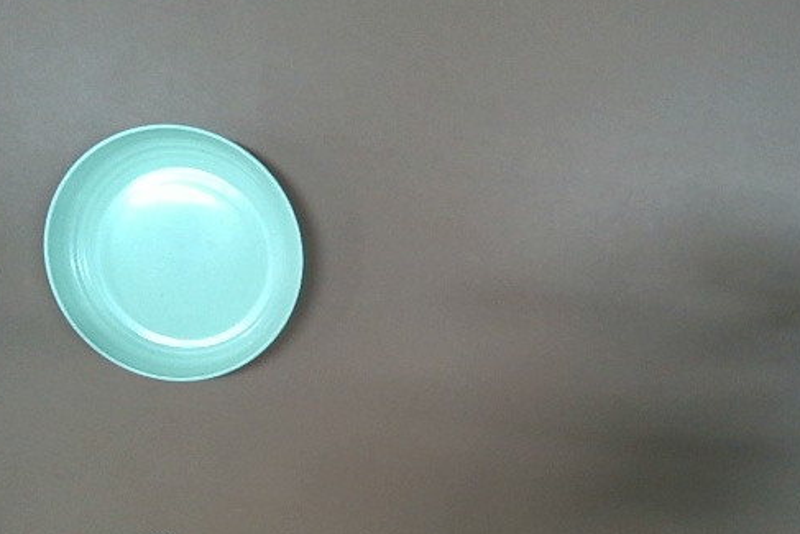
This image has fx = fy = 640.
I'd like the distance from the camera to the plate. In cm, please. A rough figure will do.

51 cm

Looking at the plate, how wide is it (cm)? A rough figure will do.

20 cm

